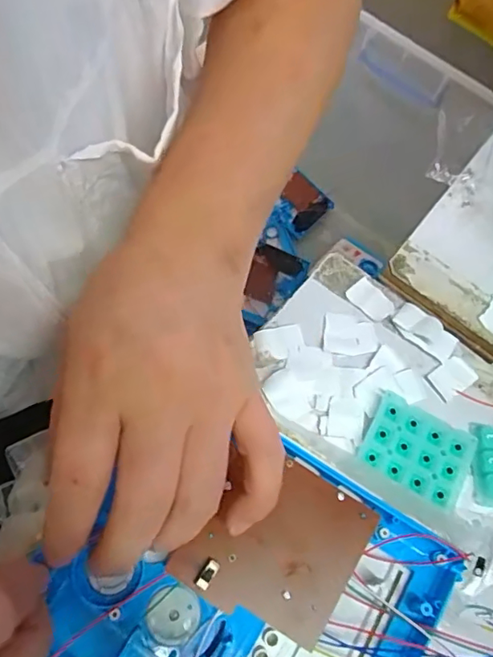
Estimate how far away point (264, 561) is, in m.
0.233
